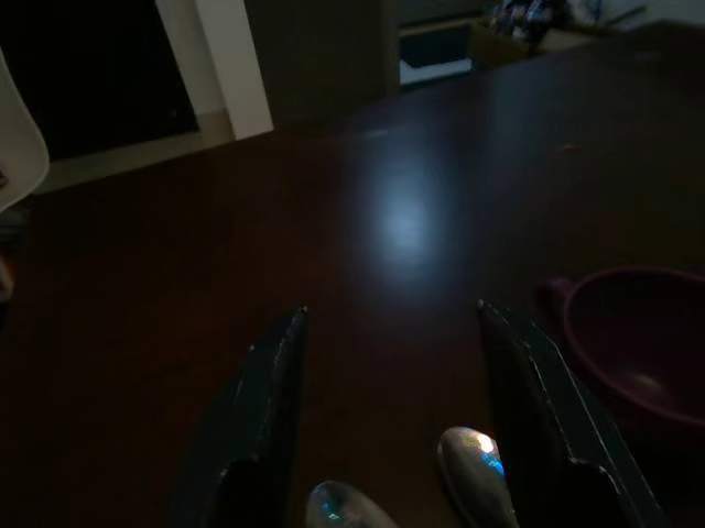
In camera coordinates, the point at x=470, y=220 has a depth of 362 millimeters.
The direct distance between the point at x=7, y=428 and the point at x=552, y=439 works out to 304 millimeters.
The estimated depth of the point at x=552, y=292 from the camera is 287 millimeters.
The camera's distance to the point at x=3, y=377 comes out to 283 millimeters.
The point at x=552, y=439 is at a depth of 68 millimeters.
